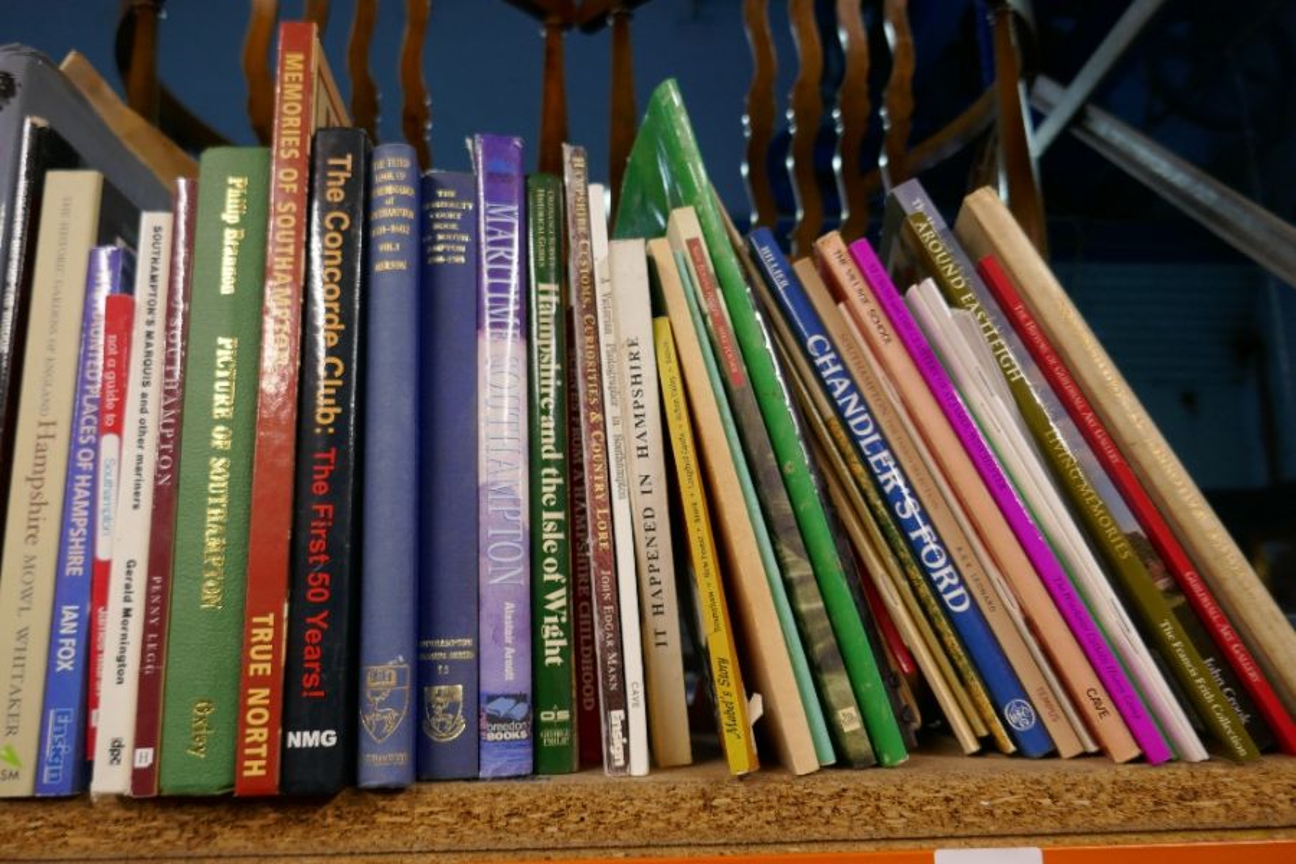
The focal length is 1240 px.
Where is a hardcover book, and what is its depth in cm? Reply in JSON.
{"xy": [281, 396], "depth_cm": 47.3}
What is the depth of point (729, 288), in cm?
53.8
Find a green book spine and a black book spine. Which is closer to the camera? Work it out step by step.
Green book spine: at (766, 380), depth ~ 51.9 cm
Black book spine: at (327, 480), depth ~ 46.6 cm
Compare the depths: 46.6 < 51.9
Answer: black book spine
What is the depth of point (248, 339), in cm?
48.5
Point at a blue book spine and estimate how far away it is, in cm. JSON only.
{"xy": [390, 477], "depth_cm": 47.1}
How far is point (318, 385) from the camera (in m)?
0.476
